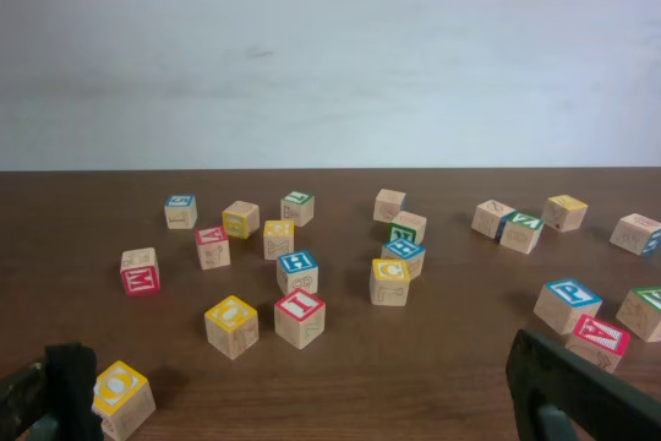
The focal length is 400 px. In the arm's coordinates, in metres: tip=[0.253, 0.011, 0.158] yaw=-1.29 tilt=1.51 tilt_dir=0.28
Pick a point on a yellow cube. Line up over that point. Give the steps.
Yellow cube: pixel (121, 396)
Spot straight below the gripper: below the image
Gap right in the image: about -0.104 m
Gap up in the image: about 0.094 m
Image right, in the arm's axes = (cos(yaw), sin(yaw)) = (cos(-1.29), sin(-1.29)) = (0.277, -0.961)
Image up, in the arm's axes = (-sin(yaw), cos(yaw)) = (0.961, 0.277)
Move = gap right * image right + gap up * image up = -0.104 * (0.277, -0.961) + 0.094 * (0.961, 0.277) = (0.062, 0.126) m
Target = tip + move = (0.253, 0.011) + (0.062, 0.126) = (0.315, 0.137) m
Length of the move = sqrt(0.062^2 + 0.126^2) = 0.140 m
Lined up before moving (within 0.02 m)? 0.140 >= 0.02, so no
